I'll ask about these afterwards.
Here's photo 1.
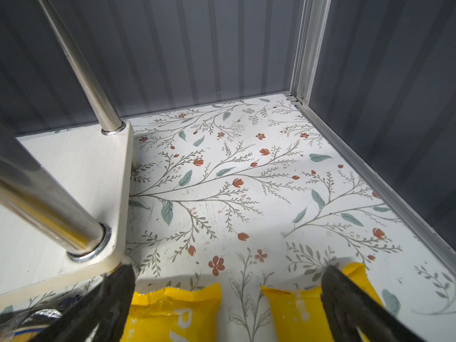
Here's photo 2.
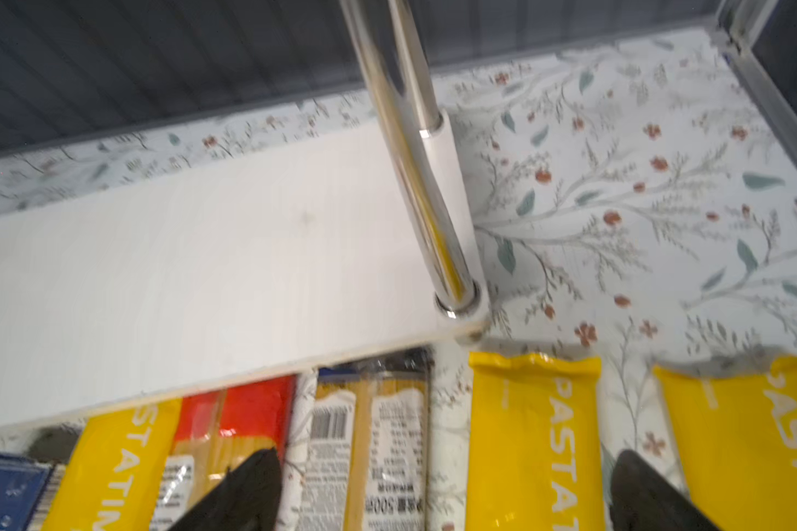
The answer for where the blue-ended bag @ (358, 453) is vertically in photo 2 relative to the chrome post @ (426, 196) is down.
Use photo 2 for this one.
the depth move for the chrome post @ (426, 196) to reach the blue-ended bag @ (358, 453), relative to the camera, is farther
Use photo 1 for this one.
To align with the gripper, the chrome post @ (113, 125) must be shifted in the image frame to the right.
